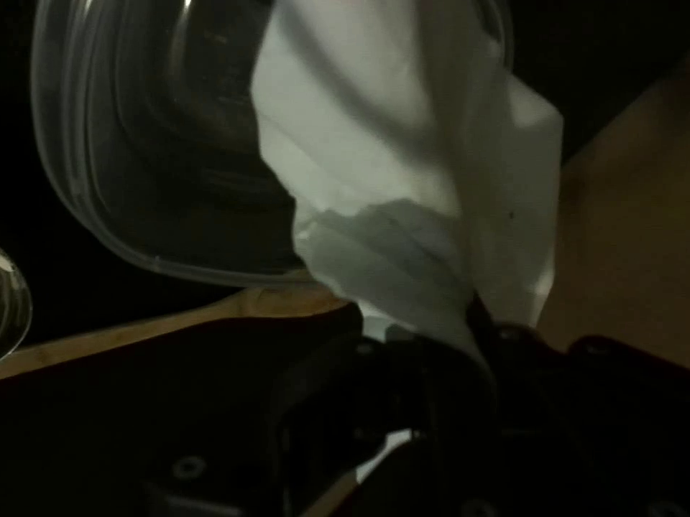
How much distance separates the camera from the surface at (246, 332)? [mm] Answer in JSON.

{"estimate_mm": 378}

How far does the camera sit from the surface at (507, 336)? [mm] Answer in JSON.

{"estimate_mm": 127}

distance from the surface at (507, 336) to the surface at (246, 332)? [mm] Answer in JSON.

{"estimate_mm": 277}

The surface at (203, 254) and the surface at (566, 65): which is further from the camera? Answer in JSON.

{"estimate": "surface at (566, 65)"}

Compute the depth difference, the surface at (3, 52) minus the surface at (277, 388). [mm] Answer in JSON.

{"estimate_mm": 118}

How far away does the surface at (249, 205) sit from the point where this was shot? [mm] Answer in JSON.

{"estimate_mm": 308}

